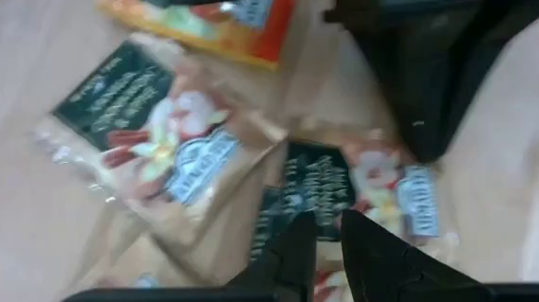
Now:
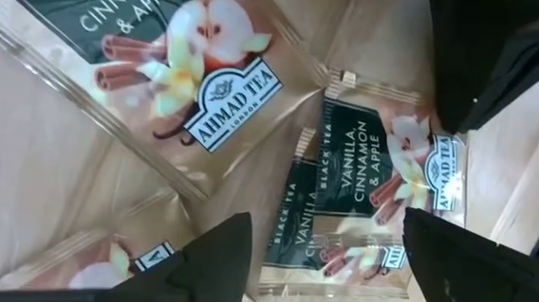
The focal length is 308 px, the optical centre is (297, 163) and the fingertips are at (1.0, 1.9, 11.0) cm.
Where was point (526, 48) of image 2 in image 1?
[435, 68]
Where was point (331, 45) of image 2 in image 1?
[285, 107]
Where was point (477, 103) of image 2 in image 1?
[425, 125]
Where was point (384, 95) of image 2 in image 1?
[345, 133]
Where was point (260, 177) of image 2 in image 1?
[235, 222]
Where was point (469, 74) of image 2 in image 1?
[406, 98]
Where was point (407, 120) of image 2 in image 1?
[373, 153]
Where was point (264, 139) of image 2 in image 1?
[237, 187]
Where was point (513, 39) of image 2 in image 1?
[410, 63]
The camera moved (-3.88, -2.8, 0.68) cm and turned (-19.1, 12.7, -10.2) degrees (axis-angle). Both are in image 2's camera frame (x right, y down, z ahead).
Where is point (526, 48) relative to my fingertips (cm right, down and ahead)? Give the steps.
In image 1: (435, 68)
Lens distortion: small
Without the rotation = (435, 68) rotated by (19.1, -12.7, 10.2) degrees = (399, -24)
Disparity in x = 399 - 526 = -127 px
Pixels from centre = 399 - 297 = 102 px
Depth = (focal length · move right - pixels from centre · move ahead) / disparity = (308 · (-3.88) - 102 · 0.68) / (-127) = (-1195.04 - 69.36) / (-127) = -1264.4 / (-127) = 10.0 cm
Right of the camera = (x - centre x) · depth / focal length = (526 - 297) · 10.0 / 308 = 7.4 cm
Down from the camera = (y - centre y) · depth / focal length = (48 - 163) · 10.0 / 308 = -3.7 cm
From the fingertips = (right, down, depth) - fingertips = (7.4, -3.7, 10.0) - (1.0, 1.9, 11.0) = (6.4, -5.6, -1.0) cm
If I closed now, would that point be between the fingertips? no
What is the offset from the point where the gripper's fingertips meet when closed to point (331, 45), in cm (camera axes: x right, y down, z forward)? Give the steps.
In image 1: (285, 107)
Lens distortion: small
Without the rotation = (285, 107) rotated by (19.1, -12.7, 10.2) degrees = (231, -23)
Disparity in x = 231 - 331 = -100 px
Pixels from centre = 231 - 297 = -66 px
Depth = (focal length · move right - pixels from centre · move ahead) / disparity = (308 · (-3.88) - (-66) · 0.68) / (-100) = (-1195.04 - (-44.88)) / (-100) = -1150.16 / (-100) = 11.5 cm
Right of the camera = (x - centre x) · depth / focal length = (331 - 297) · 11.5 / 308 = 1.3 cm
Down from the camera = (y - centre y) · depth / focal length = (45 - 163) · 11.5 / 308 = -4.4 cm
From the fingertips = (right, down, depth) - fingertips = (1.3, -4.4, 11.5) - (1.0, 1.9, 11.0) = (0.3, -6.3, 0.5) cm
If I closed now, would that point be between the fingertips? no
